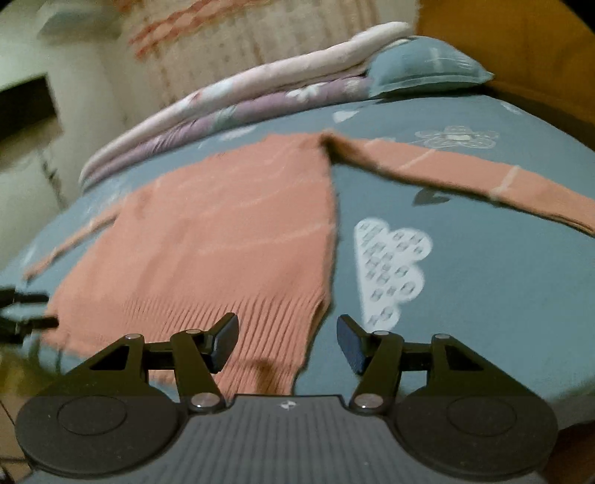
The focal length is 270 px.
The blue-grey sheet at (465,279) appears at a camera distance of 17.7 cm.
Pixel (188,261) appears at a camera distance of 29.1 cm.
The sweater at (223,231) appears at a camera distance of 32.0 cm.
